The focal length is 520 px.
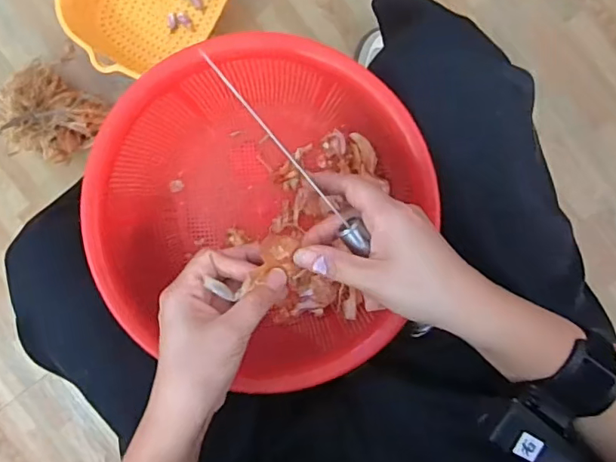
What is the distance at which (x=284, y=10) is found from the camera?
2.650 ft

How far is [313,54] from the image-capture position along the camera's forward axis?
385 mm

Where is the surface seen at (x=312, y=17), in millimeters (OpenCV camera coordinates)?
(5, -326, 804)

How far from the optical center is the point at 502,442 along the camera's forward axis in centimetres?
32.1

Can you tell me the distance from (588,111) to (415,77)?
559 millimetres

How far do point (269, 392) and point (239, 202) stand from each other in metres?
0.167

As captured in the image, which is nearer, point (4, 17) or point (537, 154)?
point (537, 154)

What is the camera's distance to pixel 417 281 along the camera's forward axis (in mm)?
317

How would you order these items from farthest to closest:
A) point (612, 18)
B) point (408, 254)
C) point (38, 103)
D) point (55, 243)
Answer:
point (612, 18)
point (38, 103)
point (55, 243)
point (408, 254)

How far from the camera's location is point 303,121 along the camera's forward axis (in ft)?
1.512

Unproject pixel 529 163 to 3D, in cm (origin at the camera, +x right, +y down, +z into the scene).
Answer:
(16.1, -4.9, 39.6)

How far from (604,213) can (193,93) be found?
27.36 inches

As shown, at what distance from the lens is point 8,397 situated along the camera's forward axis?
88.1cm

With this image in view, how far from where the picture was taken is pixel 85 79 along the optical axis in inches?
32.78

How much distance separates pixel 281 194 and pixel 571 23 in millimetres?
592

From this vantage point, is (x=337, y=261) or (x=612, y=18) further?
(x=612, y=18)

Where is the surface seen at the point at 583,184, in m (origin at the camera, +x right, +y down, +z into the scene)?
(0.425, -0.072, 0.848)

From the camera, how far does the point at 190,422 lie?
0.318 metres

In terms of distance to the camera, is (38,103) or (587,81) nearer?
(38,103)

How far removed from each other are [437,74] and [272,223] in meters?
0.186

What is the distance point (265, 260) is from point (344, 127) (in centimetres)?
16.4

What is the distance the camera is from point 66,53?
827 millimetres

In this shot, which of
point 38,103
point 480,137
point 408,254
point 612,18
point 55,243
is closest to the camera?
point 408,254
